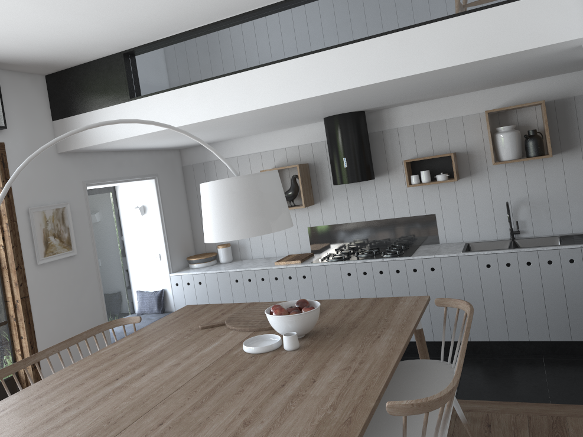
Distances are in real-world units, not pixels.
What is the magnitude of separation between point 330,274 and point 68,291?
2392 millimetres

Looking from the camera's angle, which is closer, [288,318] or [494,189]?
[288,318]

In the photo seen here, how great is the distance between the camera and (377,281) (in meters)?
4.93

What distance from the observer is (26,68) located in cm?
412

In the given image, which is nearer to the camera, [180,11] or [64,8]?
[64,8]

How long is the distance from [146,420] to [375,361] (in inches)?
40.8

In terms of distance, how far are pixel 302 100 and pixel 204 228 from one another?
4.82 feet

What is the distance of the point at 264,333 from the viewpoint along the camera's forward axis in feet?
10.2

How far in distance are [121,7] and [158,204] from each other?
290 centimetres

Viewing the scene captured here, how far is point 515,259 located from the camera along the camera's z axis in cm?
446

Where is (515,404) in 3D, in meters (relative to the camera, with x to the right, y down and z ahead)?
(1.41, 1.17, 3.46)

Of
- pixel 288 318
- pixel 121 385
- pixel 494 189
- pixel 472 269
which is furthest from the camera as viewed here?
pixel 494 189

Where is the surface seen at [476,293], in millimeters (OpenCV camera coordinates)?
(1582, 640, 4621)

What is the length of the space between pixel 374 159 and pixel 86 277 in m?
3.01

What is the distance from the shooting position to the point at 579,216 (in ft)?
15.6

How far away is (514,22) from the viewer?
3027mm

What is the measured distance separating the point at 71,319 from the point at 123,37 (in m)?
2.43

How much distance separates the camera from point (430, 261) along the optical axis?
15.5 feet

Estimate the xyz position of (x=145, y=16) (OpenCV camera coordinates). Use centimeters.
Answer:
(-98, -135, 337)

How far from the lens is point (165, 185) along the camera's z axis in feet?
19.4

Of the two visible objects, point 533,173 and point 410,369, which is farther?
point 533,173

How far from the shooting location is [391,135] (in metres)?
5.26

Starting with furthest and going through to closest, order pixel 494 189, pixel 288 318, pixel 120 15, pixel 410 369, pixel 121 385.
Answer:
1. pixel 494 189
2. pixel 120 15
3. pixel 410 369
4. pixel 288 318
5. pixel 121 385
